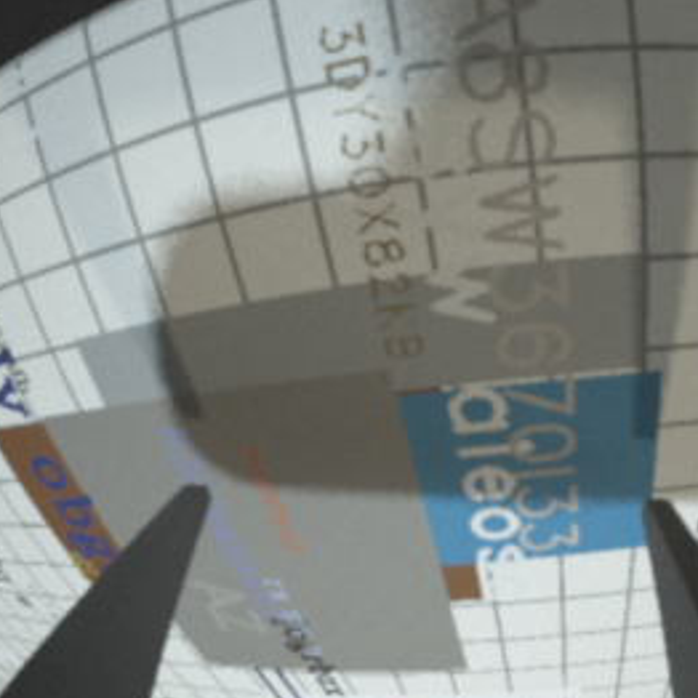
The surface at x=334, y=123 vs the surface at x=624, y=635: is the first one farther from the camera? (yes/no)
no
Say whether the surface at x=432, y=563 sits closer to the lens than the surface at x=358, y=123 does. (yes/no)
no
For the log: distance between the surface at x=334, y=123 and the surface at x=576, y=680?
about 7.0 inches
